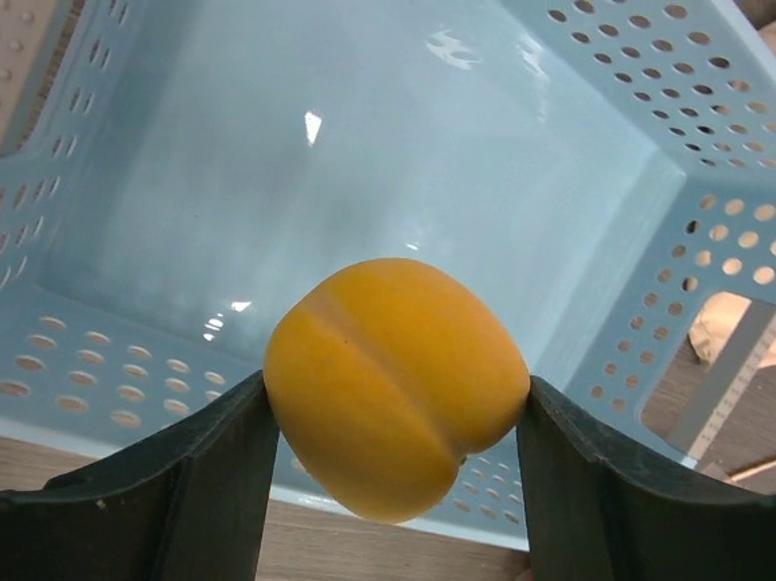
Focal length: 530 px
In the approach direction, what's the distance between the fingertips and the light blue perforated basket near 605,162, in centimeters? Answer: 15.6 centimeters ahead.
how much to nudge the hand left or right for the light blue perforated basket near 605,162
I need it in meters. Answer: Best guess: 0.107 meters right.
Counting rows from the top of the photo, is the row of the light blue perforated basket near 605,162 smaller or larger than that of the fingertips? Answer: The row number is smaller for the light blue perforated basket near 605,162.
